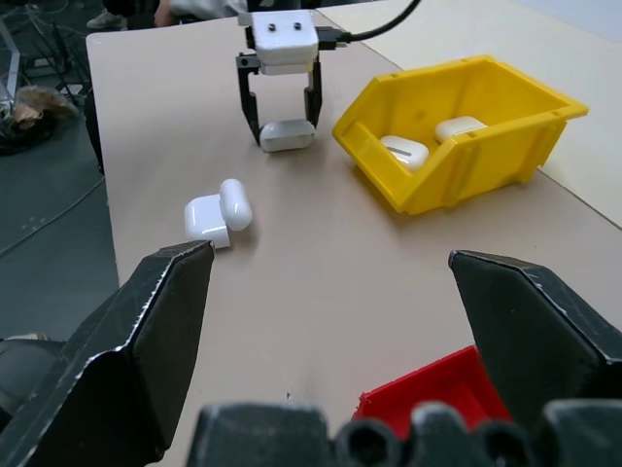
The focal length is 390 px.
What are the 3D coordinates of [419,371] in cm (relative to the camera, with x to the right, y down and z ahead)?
(5.8, 7.1, 19.7)

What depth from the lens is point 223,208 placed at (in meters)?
0.285

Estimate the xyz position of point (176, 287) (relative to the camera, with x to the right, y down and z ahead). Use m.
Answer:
(-0.024, 0.010, 0.071)

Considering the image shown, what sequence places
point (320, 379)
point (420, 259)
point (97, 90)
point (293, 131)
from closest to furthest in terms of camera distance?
1. point (320, 379)
2. point (420, 259)
3. point (293, 131)
4. point (97, 90)

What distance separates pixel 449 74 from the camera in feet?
1.177

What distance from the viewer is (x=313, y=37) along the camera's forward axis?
282mm

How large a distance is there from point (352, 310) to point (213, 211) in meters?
0.126

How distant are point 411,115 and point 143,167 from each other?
0.258 meters

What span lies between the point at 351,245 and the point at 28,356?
298mm

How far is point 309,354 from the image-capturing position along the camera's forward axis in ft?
0.750

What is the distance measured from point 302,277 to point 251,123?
0.172 metres

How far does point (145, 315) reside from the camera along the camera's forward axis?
0.061 m

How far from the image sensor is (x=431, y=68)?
0.353 meters

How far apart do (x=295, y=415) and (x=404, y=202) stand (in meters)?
0.249

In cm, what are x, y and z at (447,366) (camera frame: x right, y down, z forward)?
(7.5, 7.1, 20.5)

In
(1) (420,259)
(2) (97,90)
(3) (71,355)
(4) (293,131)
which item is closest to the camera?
(3) (71,355)

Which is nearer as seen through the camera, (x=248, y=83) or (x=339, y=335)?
(x=339, y=335)

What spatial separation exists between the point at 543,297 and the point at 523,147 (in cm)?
28.7

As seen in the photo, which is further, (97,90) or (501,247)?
(97,90)

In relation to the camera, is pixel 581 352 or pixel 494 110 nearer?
pixel 581 352

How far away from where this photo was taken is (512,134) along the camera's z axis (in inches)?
11.16

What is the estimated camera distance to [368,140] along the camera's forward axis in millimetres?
315

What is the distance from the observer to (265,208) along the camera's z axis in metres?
0.319
